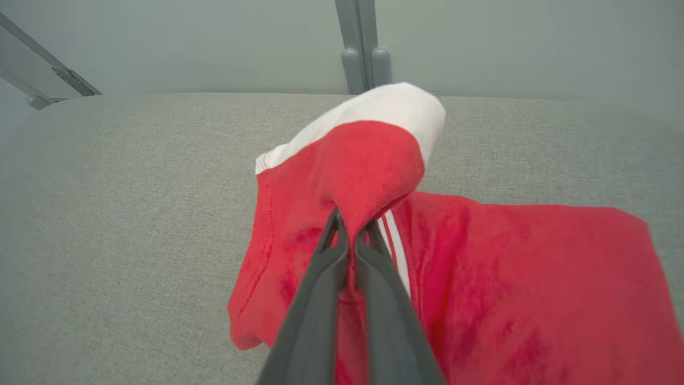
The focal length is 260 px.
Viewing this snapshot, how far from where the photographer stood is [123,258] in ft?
0.831

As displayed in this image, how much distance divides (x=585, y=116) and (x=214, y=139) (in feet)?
1.187

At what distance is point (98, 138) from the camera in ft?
1.141

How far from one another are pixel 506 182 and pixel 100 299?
37.9 centimetres

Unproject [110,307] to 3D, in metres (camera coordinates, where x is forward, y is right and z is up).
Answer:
(0.235, -0.213, -0.109)

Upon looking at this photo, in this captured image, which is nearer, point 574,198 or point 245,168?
point 574,198

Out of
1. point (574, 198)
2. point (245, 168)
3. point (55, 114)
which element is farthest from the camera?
point (55, 114)

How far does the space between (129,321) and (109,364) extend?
0.038 m

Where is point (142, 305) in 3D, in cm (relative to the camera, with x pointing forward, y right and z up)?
(22.8, -17.5, -10.2)

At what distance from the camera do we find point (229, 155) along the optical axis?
0.914 feet

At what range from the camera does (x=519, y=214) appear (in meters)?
0.183

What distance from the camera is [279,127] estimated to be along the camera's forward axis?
284 millimetres

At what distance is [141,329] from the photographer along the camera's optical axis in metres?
0.219

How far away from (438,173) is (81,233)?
0.381 m

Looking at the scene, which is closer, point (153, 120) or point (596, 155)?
point (596, 155)

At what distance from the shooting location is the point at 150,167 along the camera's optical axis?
0.974 ft

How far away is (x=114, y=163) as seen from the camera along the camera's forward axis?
31.5cm

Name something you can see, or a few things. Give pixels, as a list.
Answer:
- garment (534,277)
